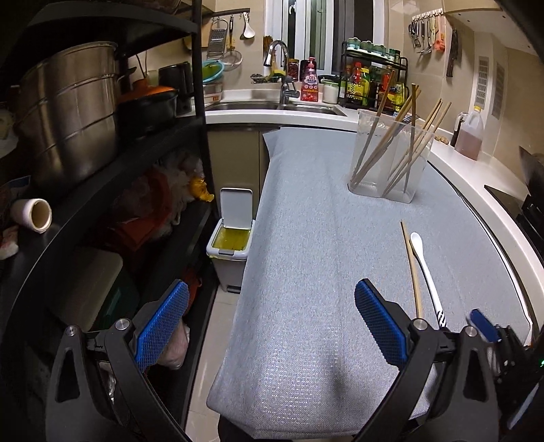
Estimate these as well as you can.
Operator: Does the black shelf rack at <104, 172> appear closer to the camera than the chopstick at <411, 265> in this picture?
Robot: No
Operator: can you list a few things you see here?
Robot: spoon, thin sticks, sink, faucet, pots, shelves, bottles
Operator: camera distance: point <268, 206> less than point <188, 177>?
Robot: Yes
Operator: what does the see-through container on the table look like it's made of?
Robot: clear plastic
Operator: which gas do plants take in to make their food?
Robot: carbon dioxide
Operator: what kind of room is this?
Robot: it looks like a kitchen with a sink, counters and shelves.
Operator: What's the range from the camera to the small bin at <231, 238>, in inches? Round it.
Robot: 38
